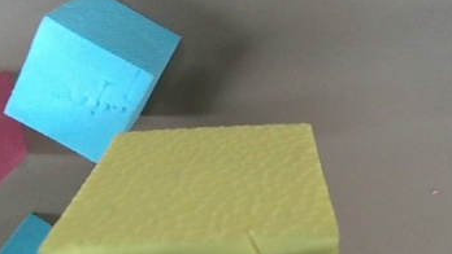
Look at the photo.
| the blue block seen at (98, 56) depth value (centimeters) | 23.9 |
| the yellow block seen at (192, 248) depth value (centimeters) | 9.7 |
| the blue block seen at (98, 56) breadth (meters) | 0.061 |
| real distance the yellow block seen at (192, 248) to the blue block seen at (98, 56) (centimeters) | 15.9 |
